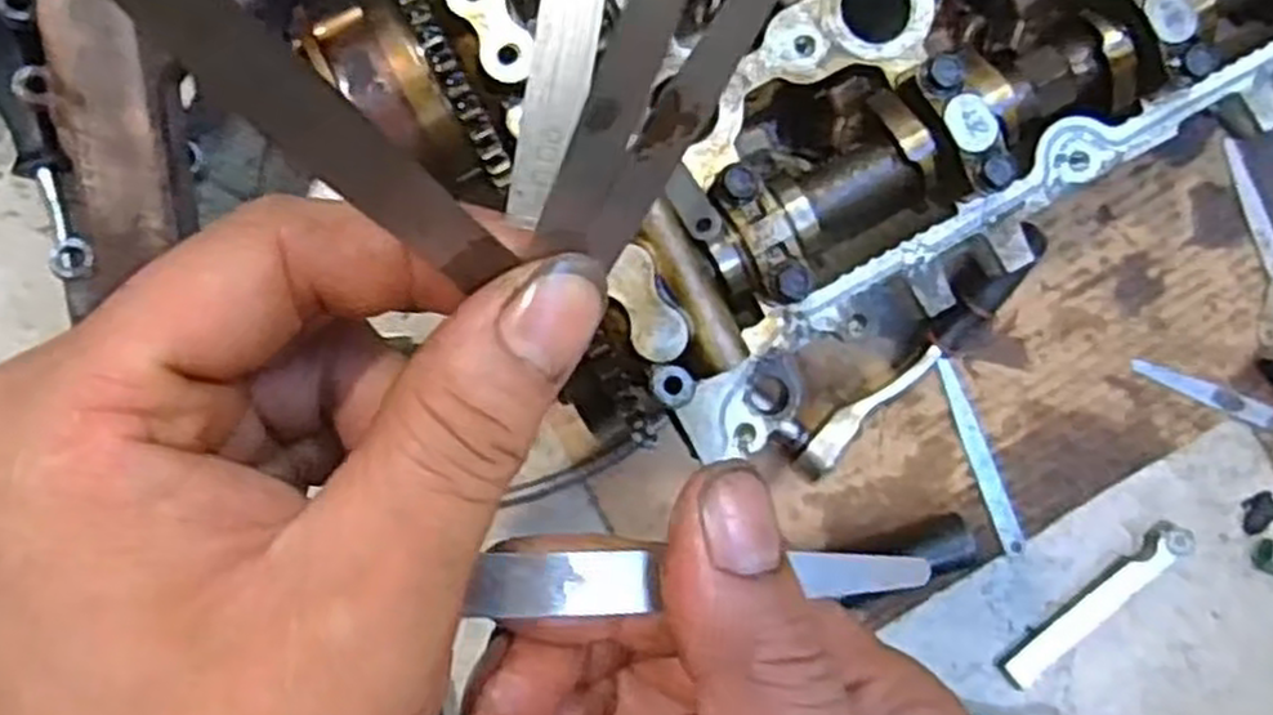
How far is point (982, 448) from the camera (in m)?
0.446
